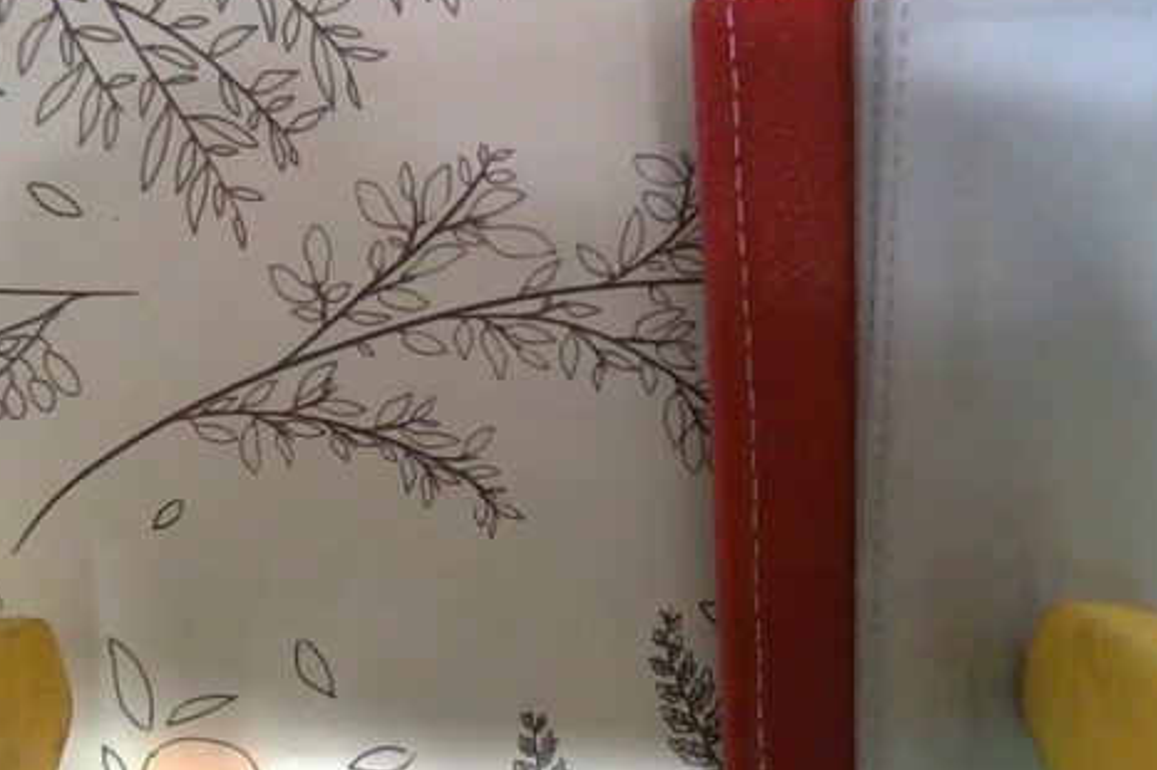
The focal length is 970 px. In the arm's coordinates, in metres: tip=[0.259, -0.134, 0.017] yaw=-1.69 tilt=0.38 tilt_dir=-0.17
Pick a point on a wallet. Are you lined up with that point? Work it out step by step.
Wallet: pixel (788, 450)
Where the gripper would land: (541, 627)
Offset right in the picture ≈ 0.024 m
Offset up in the picture ≈ 0.020 m
Picture right, in the arm's axes = (cos(yaw), sin(yaw)) = (cos(-1.69), sin(-1.69)) = (-0.119, -0.993)
Picture up, in the arm's axes = (-sin(yaw), cos(yaw)) = (0.993, -0.119)
Move = offset right × picture right + offset up × picture up = 0.024 × (-0.119, -0.993) + 0.020 × (0.993, -0.119) = (0.017, -0.026) m
New position = tip + move = (0.259, -0.134) + (0.017, -0.026) = (0.276, -0.160) m
Length of the move = √(0.017² + (-0.026)²) = 0.031 m
Lined up (within 0.02 m)? 0.031 ≥ 0.02, so no
